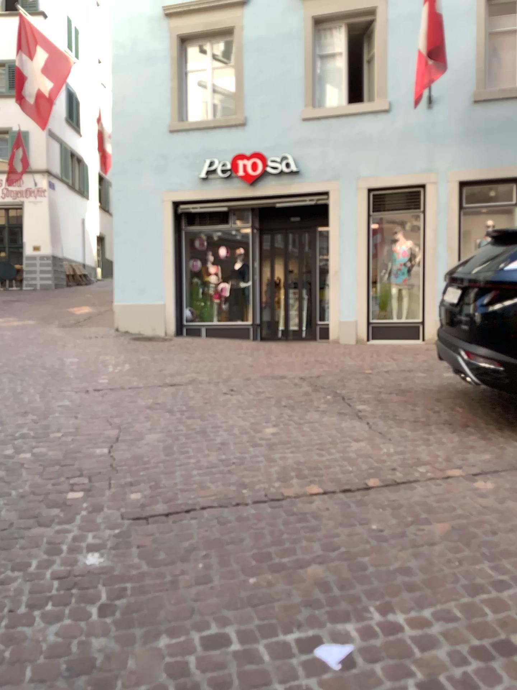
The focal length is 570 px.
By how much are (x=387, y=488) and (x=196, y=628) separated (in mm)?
1588

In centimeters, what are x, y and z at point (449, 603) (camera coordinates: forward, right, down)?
(221, 74, 101)

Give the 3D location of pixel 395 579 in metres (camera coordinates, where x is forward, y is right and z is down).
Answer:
(2.39, 0.57, 0.99)

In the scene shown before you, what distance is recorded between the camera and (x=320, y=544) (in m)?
2.70

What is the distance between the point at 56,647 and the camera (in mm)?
2008

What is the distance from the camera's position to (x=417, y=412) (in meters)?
4.84

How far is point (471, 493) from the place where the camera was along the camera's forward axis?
3232 millimetres

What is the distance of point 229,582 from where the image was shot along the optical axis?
94.4 inches

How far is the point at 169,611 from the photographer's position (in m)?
2.20

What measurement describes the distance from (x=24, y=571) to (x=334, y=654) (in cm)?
139

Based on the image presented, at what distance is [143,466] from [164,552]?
109 cm

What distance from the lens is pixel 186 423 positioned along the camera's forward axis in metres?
4.57

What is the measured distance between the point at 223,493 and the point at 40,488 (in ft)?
3.54

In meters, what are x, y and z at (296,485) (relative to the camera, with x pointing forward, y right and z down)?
(3.40, 0.22, 0.85)

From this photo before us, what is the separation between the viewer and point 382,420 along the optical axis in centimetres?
463

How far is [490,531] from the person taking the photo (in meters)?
2.79
